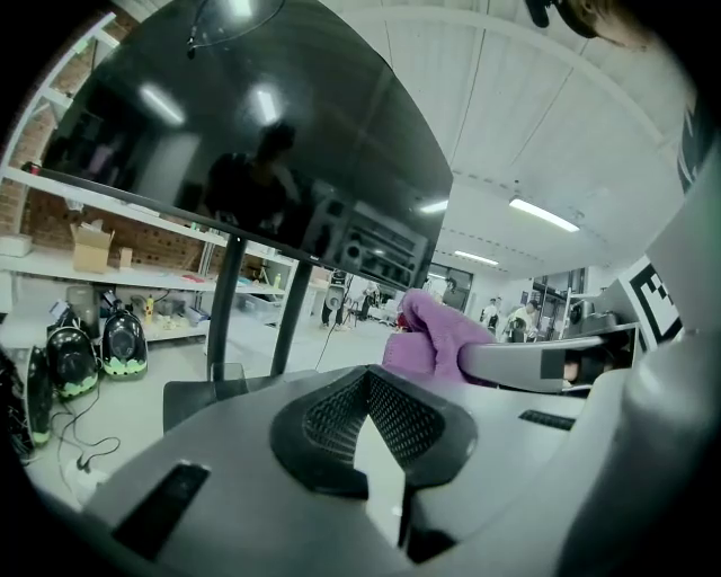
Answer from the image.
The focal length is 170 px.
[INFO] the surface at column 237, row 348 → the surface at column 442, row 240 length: 4.57 m.
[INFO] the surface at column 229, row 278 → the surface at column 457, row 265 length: 4.60 m.
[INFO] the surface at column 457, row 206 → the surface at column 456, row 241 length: 1.21 m.
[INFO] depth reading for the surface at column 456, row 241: 4.11 m.
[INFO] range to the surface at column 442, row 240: 4.12 m.
